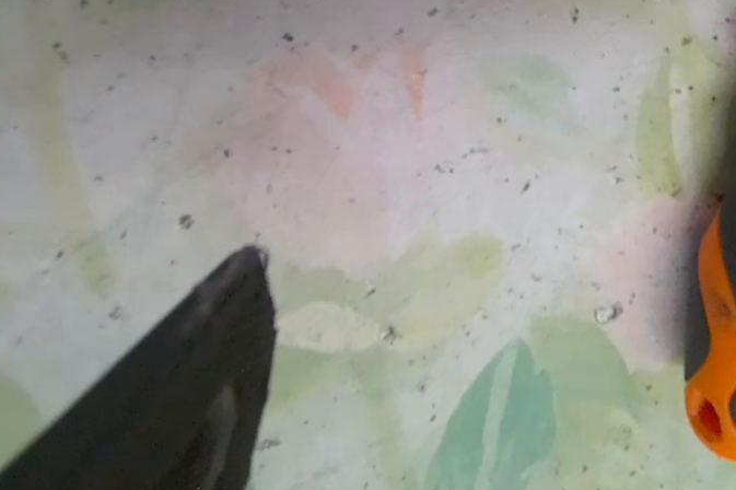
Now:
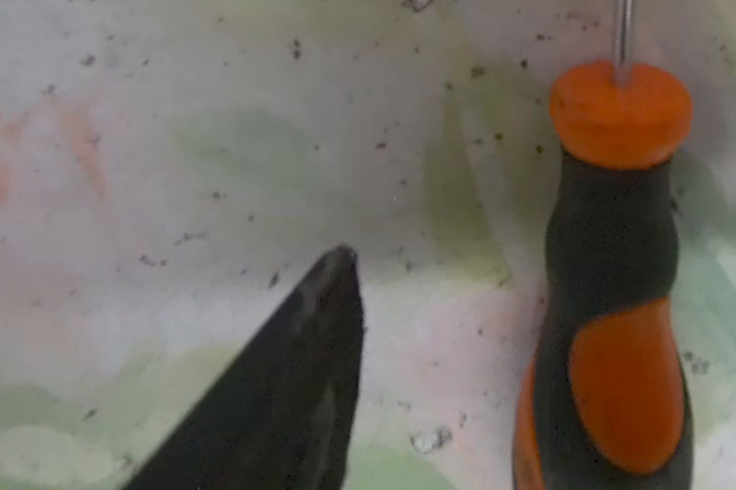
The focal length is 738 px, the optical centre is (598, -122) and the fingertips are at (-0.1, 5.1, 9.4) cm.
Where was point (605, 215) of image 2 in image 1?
out of view
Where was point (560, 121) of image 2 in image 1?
out of view
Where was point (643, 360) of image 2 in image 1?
out of view
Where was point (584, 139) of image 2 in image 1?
out of view
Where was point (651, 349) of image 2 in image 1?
out of view
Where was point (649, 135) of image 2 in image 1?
out of view
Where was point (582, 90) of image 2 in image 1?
out of view
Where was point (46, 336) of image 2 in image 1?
[351, 227]
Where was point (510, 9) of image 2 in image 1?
out of view
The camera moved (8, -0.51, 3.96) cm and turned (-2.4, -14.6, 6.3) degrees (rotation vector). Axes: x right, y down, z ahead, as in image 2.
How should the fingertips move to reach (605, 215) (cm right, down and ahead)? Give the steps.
Match in image 1: out of view, so can't triangulate
Depth by eye ≈ 9.8 cm
Right of the camera ≈ 0.1 cm
Down from the camera ≈ 4.2 cm
From the fingertips = (right, down, depth) − fingertips = (0.1, 4.2, 9.8) − (-0.1, 5.1, 9.4) = (0.2, -0.9, 0.4) cm
Between the fingers? maybe
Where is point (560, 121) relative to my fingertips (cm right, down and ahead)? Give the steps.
Match in image 1: out of view, so can't triangulate
Depth by eye ≈ 10.0 cm
Right of the camera ≈ -0.5 cm
Down from the camera ≈ 3.1 cm
From the fingertips = (right, down, depth) − fingertips = (-0.5, 3.1, 10.0) − (-0.1, 5.1, 9.4) = (-0.4, -2.0, 0.6) cm
Between the fingers? maybe
